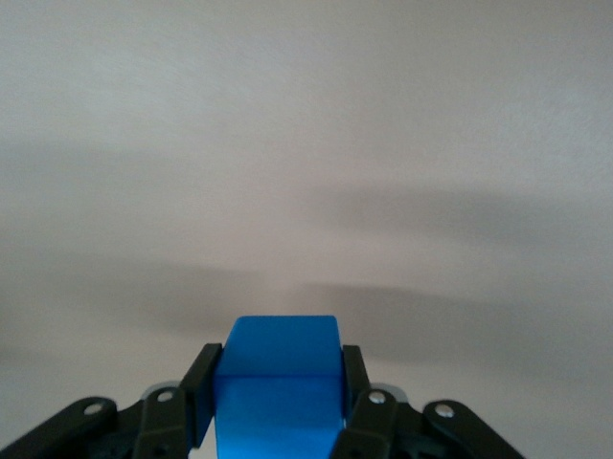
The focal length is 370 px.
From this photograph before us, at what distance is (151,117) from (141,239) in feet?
0.292

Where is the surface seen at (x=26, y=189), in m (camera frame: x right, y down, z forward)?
(-0.208, -0.030, 0.270)

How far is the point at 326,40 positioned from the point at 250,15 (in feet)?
0.166

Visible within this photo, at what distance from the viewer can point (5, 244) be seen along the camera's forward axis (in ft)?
0.925

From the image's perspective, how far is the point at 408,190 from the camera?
0.255 m

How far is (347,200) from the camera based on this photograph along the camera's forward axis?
259 millimetres

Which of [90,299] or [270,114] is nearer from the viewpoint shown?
[270,114]

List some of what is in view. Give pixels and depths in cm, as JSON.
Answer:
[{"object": "blue block", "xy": [278, 386], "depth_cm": 13.3}]

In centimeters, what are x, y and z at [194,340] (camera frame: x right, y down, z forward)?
(-9.0, 8.7, 29.3)

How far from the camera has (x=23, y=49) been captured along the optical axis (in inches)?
9.71

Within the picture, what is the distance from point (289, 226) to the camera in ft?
0.872

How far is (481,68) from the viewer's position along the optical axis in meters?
0.233

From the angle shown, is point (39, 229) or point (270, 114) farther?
point (39, 229)

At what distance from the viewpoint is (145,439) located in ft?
0.299

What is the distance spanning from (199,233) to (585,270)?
0.278m

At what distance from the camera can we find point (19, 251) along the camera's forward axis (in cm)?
28.3

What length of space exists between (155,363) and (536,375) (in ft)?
0.988

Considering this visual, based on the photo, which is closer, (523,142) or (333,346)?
(333,346)
